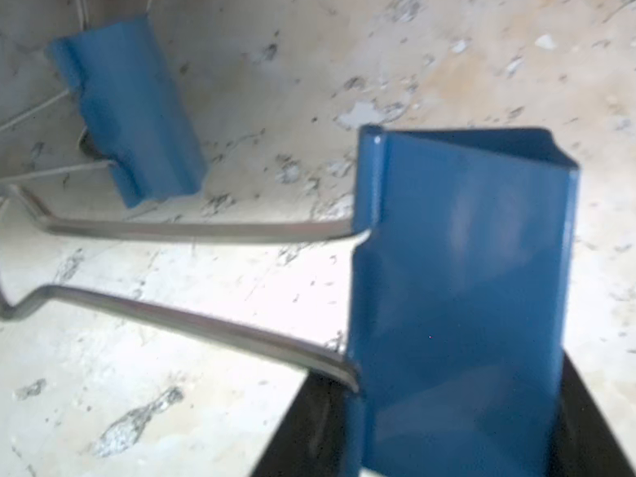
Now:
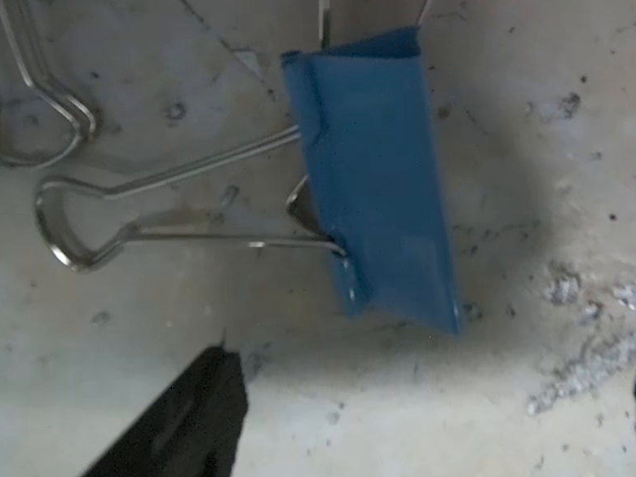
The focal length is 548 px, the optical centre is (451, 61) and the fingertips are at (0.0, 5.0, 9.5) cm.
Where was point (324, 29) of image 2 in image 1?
[84, 24]
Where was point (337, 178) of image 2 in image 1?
[102, 112]
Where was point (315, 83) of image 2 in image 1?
[73, 51]
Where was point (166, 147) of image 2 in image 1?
out of view
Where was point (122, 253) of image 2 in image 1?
out of view
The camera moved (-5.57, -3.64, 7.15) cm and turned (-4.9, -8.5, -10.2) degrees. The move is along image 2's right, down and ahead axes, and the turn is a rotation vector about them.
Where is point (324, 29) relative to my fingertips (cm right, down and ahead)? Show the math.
Match in image 1: (84, 24)
Lens distortion: small
Without the rotation = (84, 24) rotated by (4.9, 8.5, 10.2) degrees = (203, -72)
Parallax in x = 203 - 324 = -121 px
Pixels from centre = 203 - 451 = -248 px
Depth = (focal length · move right - pixels from centre · move ahead) / parallax = (548 · (-5.57) - (-248) · 7.15) / (-121) = (-3052.36 - (-1773.2)) / (-121) = -1279.16 / (-121) = 10.6 cm
Right of the camera = (x - centre x) · depth / focal length = (324 - 451) · 10.6 / 548 = -2.5 cm
Down from the camera = (y - centre y) · depth / focal length = (29 - 61) · 10.6 / 548 = -0.6 cm
Offset = (right, down, depth) - fingertips = (-2.5, -0.6, 10.6) - (0.0, 5.0, 9.5) = (-2.5, -5.6, 1.1) cm
Between the fingers? no
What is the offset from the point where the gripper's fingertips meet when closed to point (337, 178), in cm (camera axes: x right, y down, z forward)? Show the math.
Match in image 1: (102, 112)
Lens distortion: small
Without the rotation = (102, 112) rotated by (4.9, 8.5, 10.2) degrees = (208, 12)
Parallax in y = 12 - 178 = -166 px
Pixels from centre = 12 - 61 = -49 px
Depth = (focal length · move down - pixels from centre · move ahead) / parallax = (548 · (-3.64) - (-49) · 7.15) / (-166) = (-1994.72 - (-350.35)) / (-166) = -1644.37 / (-166) = 9.9 cm
Right of the camera = (x - centre x) · depth / focal length = (337 - 451) · 9.9 / 548 = -2.1 cm
Down from the camera = (y - centre y) · depth / focal length = (178 - 61) · 9.9 / 548 = 2.1 cm
Offset = (right, down, depth) - fingertips = (-2.1, 2.1, 9.9) - (0.0, 5.0, 9.5) = (-2.1, -2.9, 0.4) cm
Between the fingers? no
